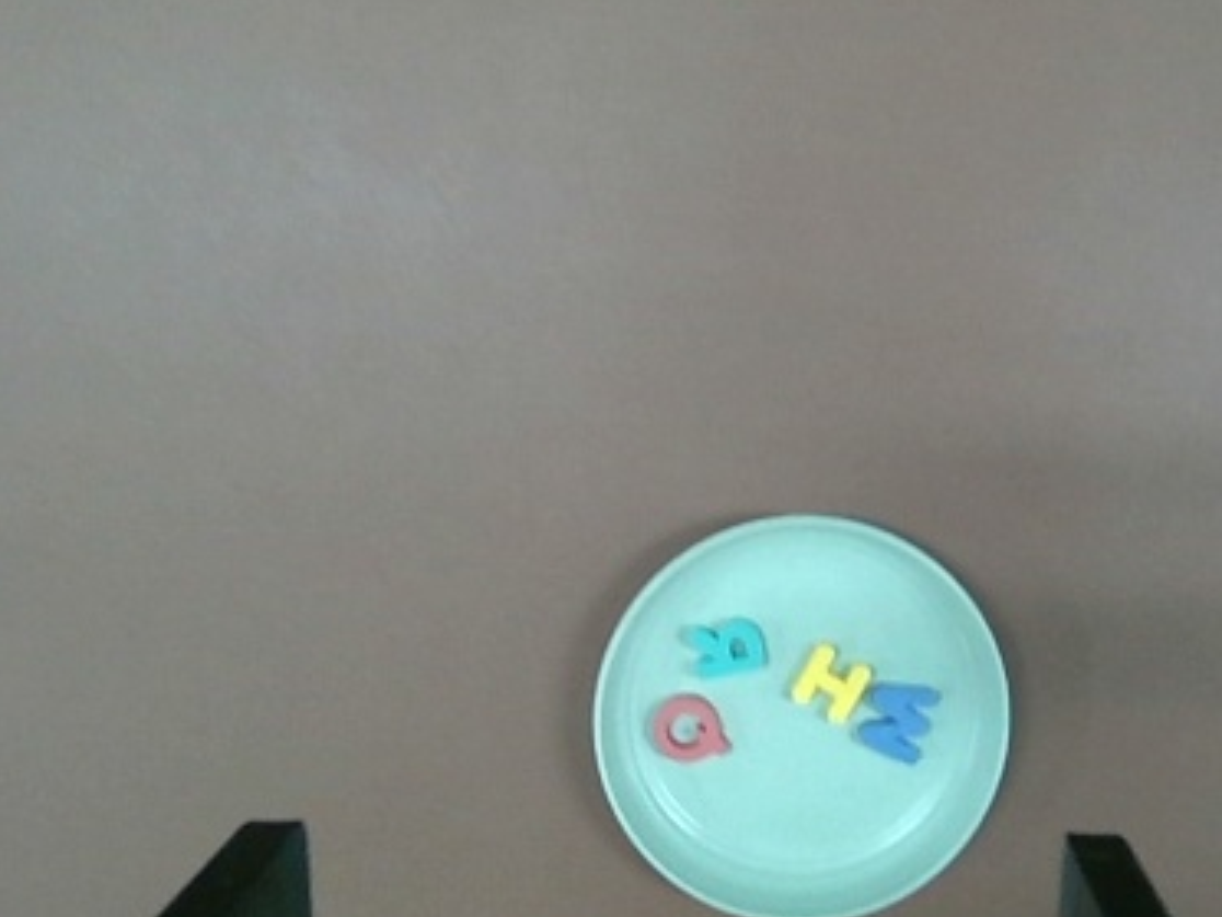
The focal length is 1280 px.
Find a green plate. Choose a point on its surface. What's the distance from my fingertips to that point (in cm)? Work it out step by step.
Where the fingertips would meet: pixel (689, 897), depth ≈ 16.4 cm
Green plate: pixel (707, 852), depth ≈ 62.5 cm
Forward = object depth - fingertip depth = 62.5 - 16.4 = 46.1 cm
Right of the fingertips ≈ -2.0 cm
Down from the fingertips ≈ 15.3 cm
Distance = sqrt(forward^2 + right^2 + down^2) = sqrt(46.1^2 + (-2.0)^2 + 15.3^2) = 48.6 cm
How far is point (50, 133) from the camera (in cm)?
59.2
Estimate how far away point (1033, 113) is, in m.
0.62
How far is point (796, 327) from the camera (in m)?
0.62
